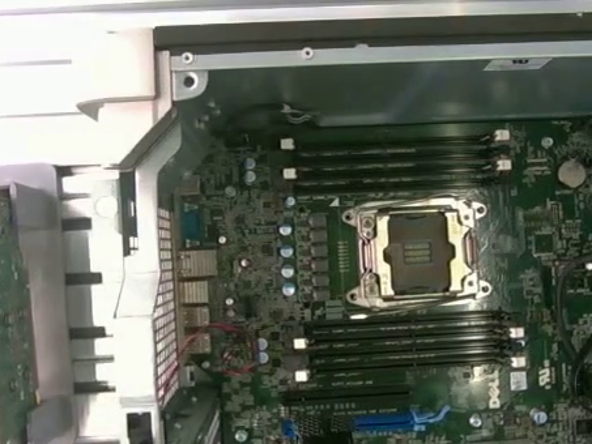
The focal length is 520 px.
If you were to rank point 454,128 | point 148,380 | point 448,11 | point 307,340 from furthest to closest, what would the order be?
point 448,11 → point 454,128 → point 307,340 → point 148,380

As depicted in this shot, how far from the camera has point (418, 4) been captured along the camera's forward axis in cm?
39.4

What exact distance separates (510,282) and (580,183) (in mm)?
86

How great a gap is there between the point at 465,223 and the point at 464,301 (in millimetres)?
54

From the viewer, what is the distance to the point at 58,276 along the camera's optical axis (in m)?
0.371

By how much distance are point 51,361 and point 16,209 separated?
0.368 ft

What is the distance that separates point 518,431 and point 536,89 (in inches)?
9.17

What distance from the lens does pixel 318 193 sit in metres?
0.362

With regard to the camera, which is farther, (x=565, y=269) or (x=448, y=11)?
(x=448, y=11)

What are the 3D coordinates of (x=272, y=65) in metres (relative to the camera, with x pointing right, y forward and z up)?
(-0.010, 0.218, 0.065)

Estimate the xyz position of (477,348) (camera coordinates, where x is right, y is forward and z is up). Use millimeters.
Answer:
(127, 355, -88)

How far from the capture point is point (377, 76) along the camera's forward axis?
0.826 feet

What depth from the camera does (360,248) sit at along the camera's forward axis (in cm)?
35.8

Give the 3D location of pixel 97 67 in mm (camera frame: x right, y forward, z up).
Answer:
(-82, 215, 64)

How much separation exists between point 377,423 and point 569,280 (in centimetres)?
17.0

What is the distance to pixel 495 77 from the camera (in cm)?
27.5

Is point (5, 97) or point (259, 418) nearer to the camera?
point (259, 418)

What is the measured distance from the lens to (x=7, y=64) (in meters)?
0.385

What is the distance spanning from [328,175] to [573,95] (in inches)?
6.30

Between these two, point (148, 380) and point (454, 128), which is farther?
point (454, 128)

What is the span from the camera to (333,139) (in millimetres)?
363

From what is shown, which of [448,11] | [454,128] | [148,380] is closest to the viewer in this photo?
[148,380]

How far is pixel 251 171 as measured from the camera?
35.6 cm
